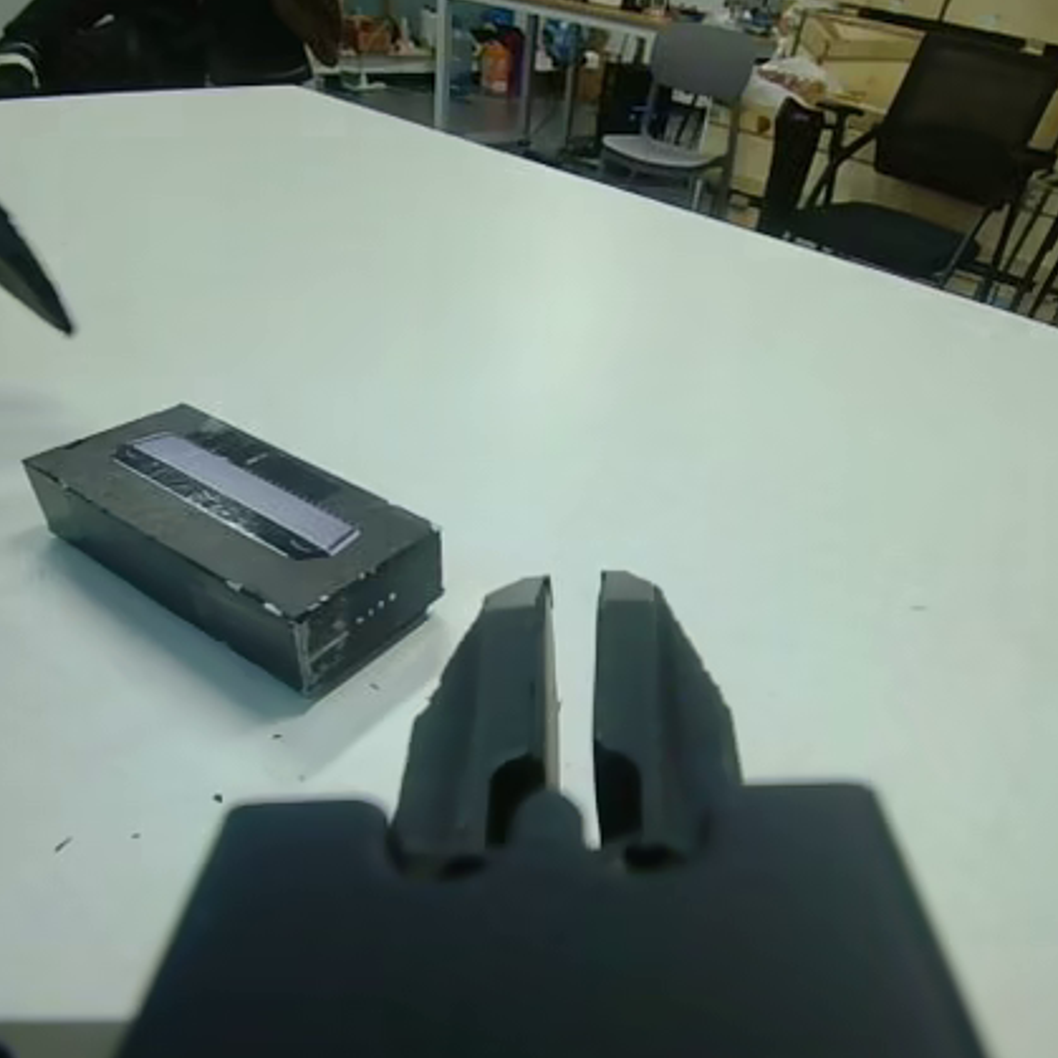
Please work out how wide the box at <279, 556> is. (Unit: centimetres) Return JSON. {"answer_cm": 6.0}
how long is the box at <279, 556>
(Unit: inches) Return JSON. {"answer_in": 4.5}
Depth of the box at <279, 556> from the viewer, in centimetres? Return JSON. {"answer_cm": 20.0}
